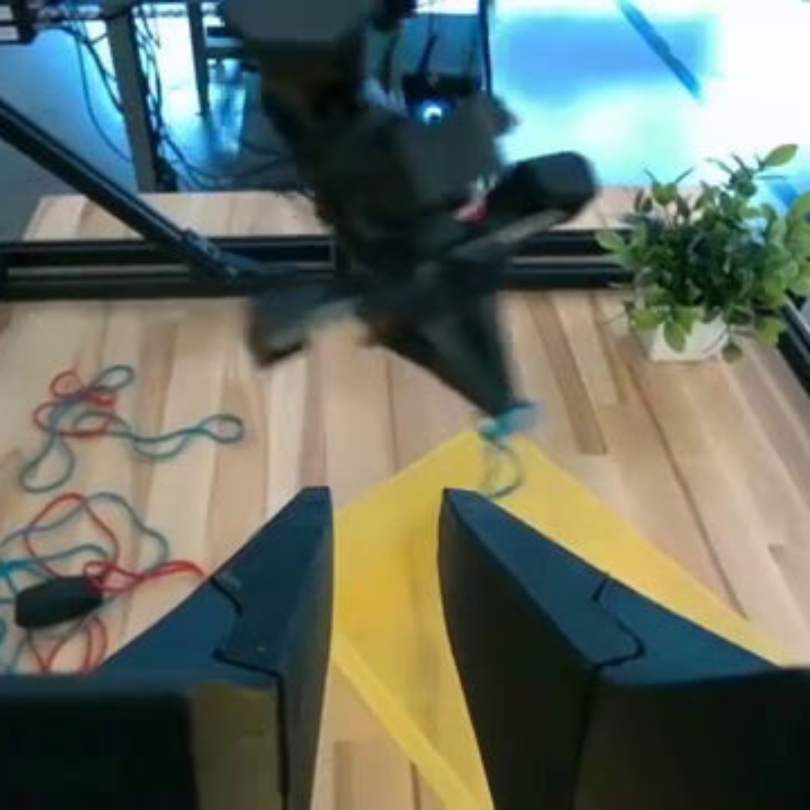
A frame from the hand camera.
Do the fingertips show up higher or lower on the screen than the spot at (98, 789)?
Higher
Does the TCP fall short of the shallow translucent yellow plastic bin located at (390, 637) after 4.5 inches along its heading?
Yes
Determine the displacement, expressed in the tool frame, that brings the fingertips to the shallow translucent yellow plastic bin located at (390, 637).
Right by 1.0 inches, then down by 9.7 inches, then forward by 11.2 inches
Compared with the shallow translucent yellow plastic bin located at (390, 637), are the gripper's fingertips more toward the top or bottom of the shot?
Top
